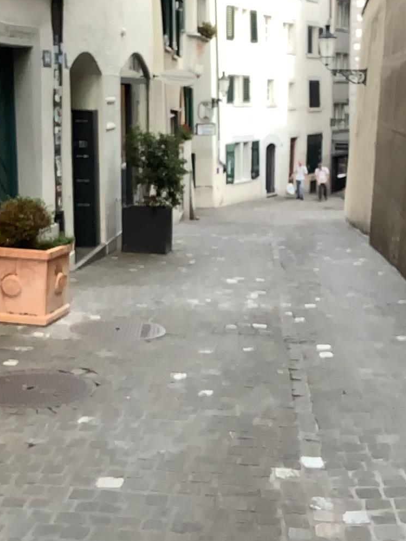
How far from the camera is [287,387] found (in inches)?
193

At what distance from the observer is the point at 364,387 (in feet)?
16.2

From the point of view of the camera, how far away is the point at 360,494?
355 cm

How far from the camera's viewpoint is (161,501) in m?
3.45

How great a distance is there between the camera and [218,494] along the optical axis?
3.54 meters
